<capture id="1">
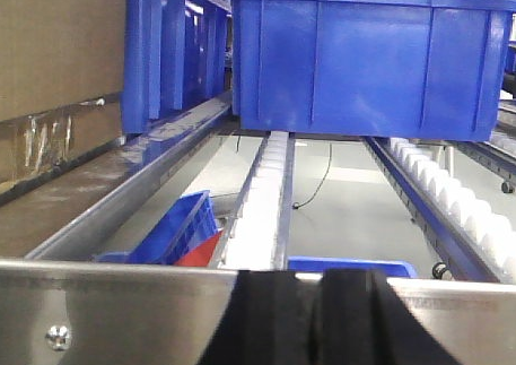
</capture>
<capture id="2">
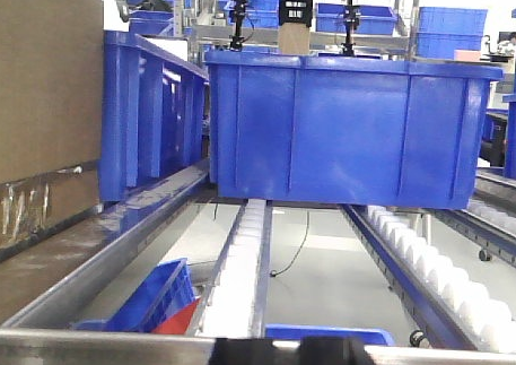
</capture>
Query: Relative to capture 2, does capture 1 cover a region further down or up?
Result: down
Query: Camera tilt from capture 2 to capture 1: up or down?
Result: down
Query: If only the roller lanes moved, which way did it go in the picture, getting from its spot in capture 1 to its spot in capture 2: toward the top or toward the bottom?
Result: toward the bottom
